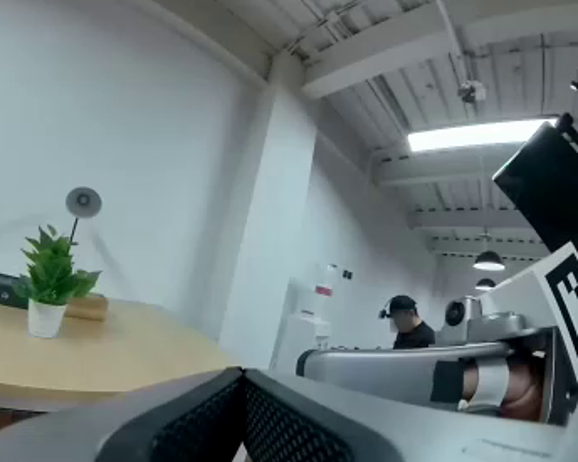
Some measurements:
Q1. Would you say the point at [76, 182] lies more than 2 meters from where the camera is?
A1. no

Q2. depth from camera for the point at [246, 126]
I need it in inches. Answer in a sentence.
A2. The z-distance from the camera to the point at [246, 126] is 72.5 inches.

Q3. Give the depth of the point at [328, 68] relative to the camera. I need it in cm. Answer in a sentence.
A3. From where the picture was taken, the point at [328, 68] is about 179.6 centimeters away.

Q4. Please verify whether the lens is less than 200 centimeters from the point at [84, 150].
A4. yes

